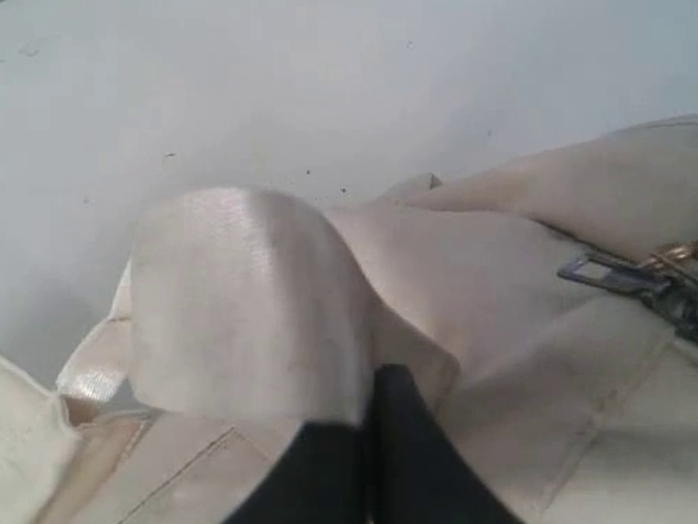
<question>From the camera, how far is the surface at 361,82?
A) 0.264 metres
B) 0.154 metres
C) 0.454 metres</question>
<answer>C</answer>
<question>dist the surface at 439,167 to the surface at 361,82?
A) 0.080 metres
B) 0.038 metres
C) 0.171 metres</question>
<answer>A</answer>
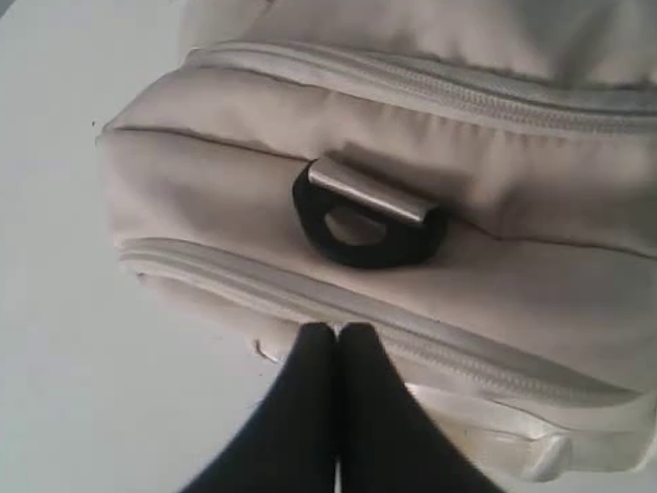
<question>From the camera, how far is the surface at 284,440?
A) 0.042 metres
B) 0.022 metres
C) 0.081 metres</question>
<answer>C</answer>
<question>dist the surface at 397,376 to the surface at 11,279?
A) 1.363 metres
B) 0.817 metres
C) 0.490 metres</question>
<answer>C</answer>
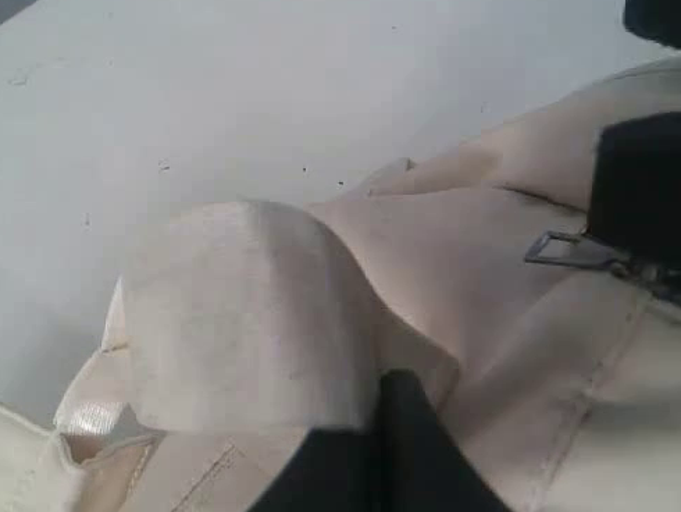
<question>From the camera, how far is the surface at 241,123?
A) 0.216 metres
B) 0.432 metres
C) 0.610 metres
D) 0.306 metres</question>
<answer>B</answer>
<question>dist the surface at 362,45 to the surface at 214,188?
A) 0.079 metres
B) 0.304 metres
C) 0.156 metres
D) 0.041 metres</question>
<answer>C</answer>
